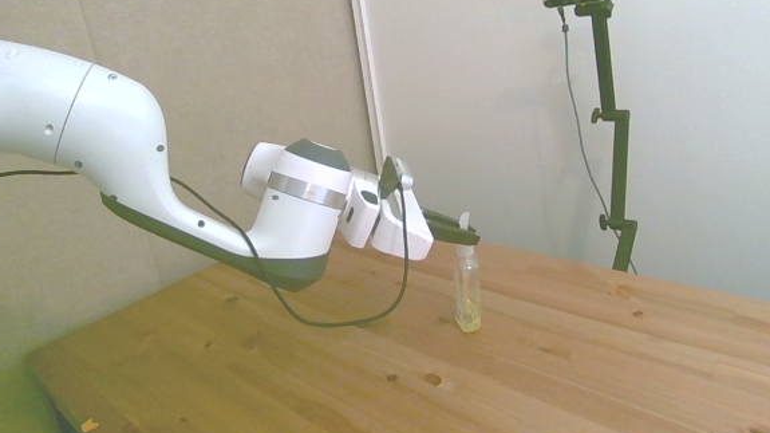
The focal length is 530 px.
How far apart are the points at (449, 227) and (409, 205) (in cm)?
6.8
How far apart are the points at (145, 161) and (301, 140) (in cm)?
19.2
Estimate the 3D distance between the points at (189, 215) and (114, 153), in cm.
9.3
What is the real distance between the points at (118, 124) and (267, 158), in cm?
22.9
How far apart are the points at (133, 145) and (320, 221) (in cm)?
22.1
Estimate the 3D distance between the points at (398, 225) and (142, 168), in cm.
31.3
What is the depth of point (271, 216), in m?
0.606
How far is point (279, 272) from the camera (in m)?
0.589
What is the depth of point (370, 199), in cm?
69.6
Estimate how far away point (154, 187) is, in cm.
48.9
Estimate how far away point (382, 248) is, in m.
0.683
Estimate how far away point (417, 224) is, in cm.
71.7
